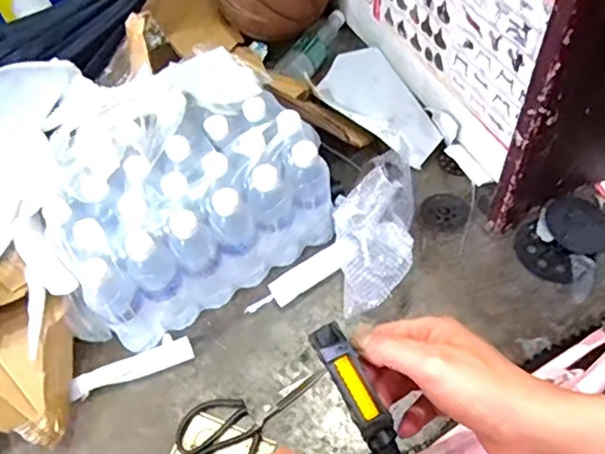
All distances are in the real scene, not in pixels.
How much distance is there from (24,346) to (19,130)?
315 mm

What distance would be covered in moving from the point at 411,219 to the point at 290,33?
1.488 ft

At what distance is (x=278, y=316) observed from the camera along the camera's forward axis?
91.5cm

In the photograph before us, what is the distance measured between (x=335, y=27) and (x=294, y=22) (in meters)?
0.129

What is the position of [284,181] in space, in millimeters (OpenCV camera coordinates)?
(-25, -62, 813)

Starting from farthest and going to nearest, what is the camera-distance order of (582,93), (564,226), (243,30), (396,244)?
1. (243,30)
2. (564,226)
3. (396,244)
4. (582,93)

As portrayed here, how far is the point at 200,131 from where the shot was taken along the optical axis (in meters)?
0.828

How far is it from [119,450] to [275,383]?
23.2 centimetres

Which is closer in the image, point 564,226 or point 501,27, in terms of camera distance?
point 501,27

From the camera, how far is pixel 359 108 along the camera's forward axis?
1049 mm

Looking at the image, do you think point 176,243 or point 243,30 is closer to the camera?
point 176,243

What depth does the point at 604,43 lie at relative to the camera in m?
0.684

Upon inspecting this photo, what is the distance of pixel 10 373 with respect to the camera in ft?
2.765

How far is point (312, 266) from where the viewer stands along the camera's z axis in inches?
35.97

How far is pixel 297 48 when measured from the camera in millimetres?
1166

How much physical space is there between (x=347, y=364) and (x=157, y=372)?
21.22 inches

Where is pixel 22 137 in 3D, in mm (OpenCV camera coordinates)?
(-408, -130, 859)

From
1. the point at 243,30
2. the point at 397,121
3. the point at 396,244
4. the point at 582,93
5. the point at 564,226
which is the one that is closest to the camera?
the point at 582,93

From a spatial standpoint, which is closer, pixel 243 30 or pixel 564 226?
pixel 564 226

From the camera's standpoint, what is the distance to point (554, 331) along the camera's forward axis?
83.8 centimetres

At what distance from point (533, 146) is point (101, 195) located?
0.575 meters

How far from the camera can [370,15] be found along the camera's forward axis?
1.124 meters

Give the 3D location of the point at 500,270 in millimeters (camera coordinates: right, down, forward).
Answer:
(305, 68, 911)
